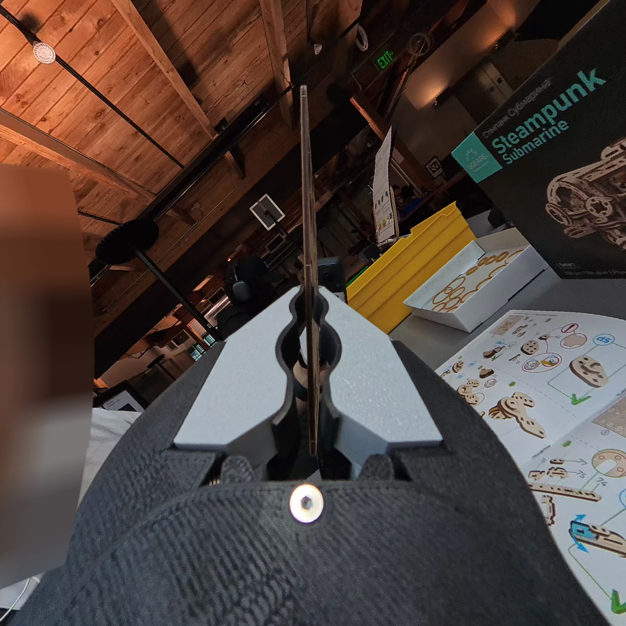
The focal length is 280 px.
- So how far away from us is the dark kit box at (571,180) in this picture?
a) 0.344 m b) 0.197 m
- b
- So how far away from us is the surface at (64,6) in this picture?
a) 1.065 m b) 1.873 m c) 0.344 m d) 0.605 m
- b
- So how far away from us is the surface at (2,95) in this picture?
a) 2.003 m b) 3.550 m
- a
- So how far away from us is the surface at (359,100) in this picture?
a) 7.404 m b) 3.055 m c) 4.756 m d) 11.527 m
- c
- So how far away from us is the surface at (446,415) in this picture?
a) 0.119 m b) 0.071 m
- b
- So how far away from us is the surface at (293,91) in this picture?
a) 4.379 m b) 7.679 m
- a
